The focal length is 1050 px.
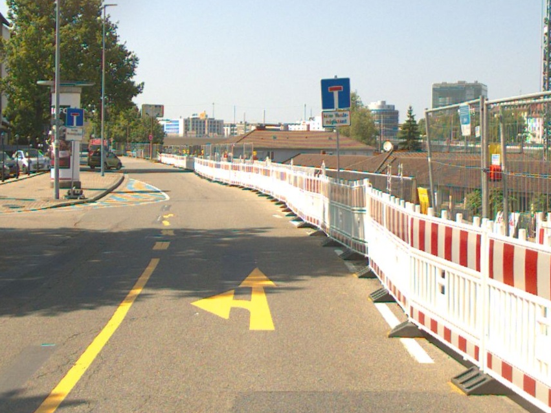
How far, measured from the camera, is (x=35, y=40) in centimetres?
7939

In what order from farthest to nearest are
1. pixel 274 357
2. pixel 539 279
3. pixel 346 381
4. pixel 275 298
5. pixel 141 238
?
pixel 141 238
pixel 275 298
pixel 274 357
pixel 346 381
pixel 539 279

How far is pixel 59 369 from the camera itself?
7.98m

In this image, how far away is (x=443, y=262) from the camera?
27.5 ft

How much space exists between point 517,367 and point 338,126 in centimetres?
1478

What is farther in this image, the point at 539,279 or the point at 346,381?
the point at 346,381

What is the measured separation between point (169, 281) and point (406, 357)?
5.27 m

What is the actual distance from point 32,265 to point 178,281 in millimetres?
3471

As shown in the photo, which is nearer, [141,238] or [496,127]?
[496,127]

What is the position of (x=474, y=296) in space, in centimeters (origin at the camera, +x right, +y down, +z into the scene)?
(144, 62, 758)

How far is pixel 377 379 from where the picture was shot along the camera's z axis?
7.44 metres

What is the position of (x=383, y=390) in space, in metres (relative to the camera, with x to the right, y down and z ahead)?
(0.72, 1.17, 7.05)

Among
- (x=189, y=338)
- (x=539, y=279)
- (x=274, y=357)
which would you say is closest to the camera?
(x=539, y=279)

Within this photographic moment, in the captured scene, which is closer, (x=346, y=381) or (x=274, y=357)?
(x=346, y=381)

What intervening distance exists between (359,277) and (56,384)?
652 centimetres

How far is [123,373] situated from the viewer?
7.72 metres

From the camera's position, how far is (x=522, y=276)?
6.56 m

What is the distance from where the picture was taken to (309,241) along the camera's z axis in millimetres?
18648

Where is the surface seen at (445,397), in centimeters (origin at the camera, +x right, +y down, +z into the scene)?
(111, 119, 692)

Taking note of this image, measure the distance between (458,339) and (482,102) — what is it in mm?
2650

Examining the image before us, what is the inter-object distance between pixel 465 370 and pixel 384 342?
1.24 metres

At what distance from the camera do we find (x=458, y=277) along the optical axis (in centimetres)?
798

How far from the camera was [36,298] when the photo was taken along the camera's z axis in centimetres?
1197
